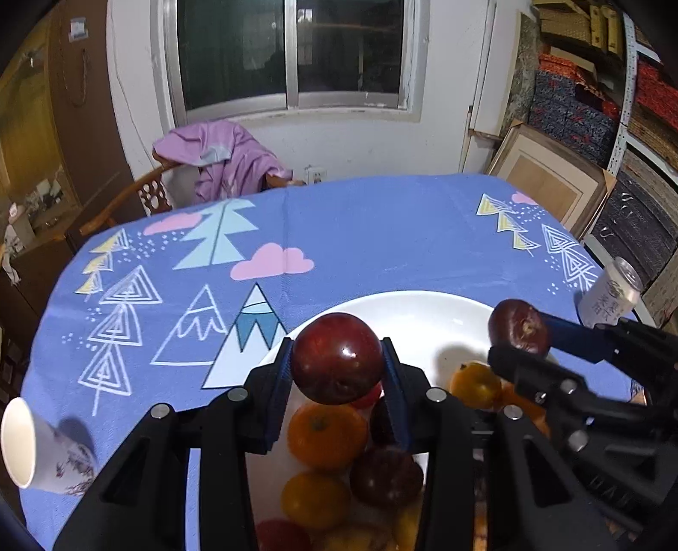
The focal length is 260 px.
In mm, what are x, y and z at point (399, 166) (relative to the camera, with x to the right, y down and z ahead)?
(306, -549, 1227)

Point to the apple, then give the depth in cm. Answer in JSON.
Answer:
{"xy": [337, 358], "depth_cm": 9.5}

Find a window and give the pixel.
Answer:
(292,50)

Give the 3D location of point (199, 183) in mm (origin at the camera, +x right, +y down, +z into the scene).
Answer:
(-489, -327, 797)

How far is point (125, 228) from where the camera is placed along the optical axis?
31.7cm

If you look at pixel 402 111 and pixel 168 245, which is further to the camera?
pixel 402 111

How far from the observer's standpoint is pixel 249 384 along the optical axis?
0.278 ft

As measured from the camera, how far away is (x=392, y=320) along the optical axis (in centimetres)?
19.8

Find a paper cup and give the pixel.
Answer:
(29, 444)

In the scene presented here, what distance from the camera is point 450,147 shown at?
1180 mm

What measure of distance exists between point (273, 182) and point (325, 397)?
60.8cm

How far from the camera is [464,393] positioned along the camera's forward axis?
0.469ft

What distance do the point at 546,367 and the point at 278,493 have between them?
16.0 cm

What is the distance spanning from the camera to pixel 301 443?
0.117 meters

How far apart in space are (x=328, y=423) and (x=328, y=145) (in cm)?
117.8

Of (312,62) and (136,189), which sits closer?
(136,189)

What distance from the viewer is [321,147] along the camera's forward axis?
3.595 feet

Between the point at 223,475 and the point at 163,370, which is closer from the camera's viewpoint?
the point at 223,475

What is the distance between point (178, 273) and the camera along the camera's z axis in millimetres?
257

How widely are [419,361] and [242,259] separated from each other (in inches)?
8.07
